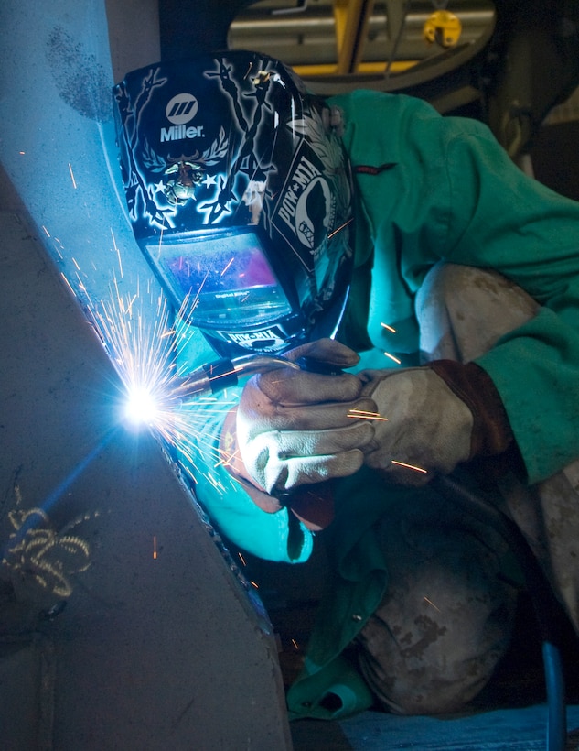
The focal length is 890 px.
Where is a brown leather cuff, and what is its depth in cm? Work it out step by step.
Pixel: (479, 405)
Opposite edges: (453, 360), (503, 451)
Span in the image = sqrt((503 - 453)^2 + (451 - 360)^2) = 104 px
Physical span: about 10.2 cm
Depth = focal length * physical span / span in the image = 890 * 10.2 / 104 = 87.3 cm
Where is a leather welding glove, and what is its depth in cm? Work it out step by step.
Pixel: (303, 421)
Opposite edges: (255, 485), (356, 353)
Span in the image = sqrt((356 - 255)^2 + (485 - 353)^2) = 166 px
Physical span: about 15.9 cm
Depth = focal length * physical span / span in the image = 890 * 15.9 / 166 = 85.2 cm
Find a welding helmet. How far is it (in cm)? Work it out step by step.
Pixel: (238, 197)
Opposite edges: (186, 62), (295, 342)
Span in the image = sqrt((295 - 186)^2 + (342 - 62)^2) = 300 px
Physical span: about 31.5 cm
Depth = focal length * physical span / span in the image = 890 * 31.5 / 300 = 93.5 cm
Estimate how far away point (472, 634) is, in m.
1.038
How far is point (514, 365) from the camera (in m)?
0.867
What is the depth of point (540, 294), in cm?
96.9
